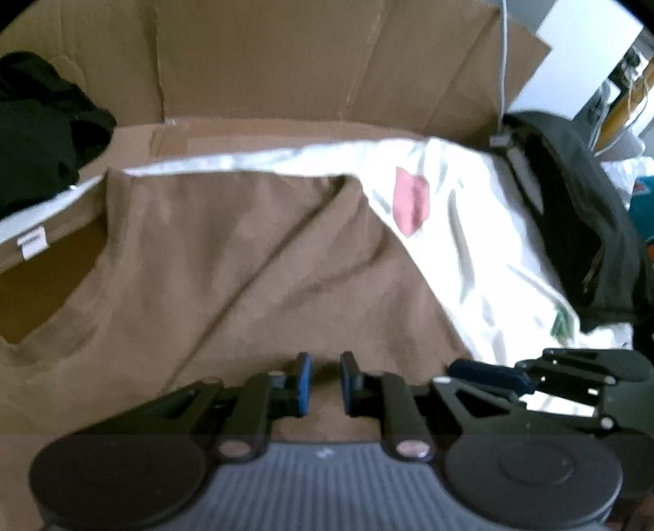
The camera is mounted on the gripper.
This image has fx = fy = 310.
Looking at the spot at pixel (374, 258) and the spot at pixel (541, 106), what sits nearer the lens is the spot at pixel (374, 258).
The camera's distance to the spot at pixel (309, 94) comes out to 28.8 cm.
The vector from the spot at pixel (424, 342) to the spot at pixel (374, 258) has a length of 6.8 cm.
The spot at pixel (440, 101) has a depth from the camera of 31.2 cm.
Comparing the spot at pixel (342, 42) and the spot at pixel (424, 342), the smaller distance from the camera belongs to the spot at pixel (424, 342).
